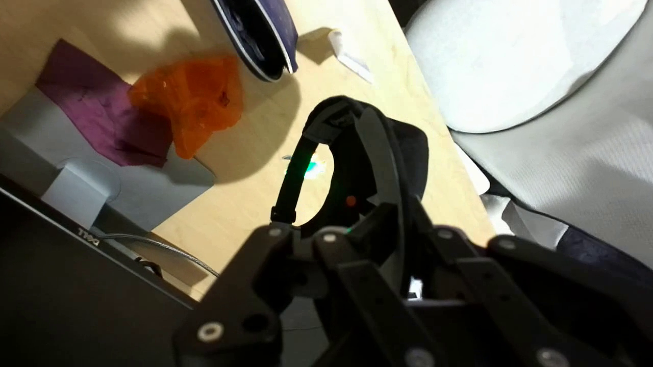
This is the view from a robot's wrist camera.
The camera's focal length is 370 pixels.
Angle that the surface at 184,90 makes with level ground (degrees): 23
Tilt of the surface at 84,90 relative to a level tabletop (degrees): 25
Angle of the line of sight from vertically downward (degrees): 38
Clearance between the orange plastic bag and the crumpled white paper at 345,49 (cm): 12
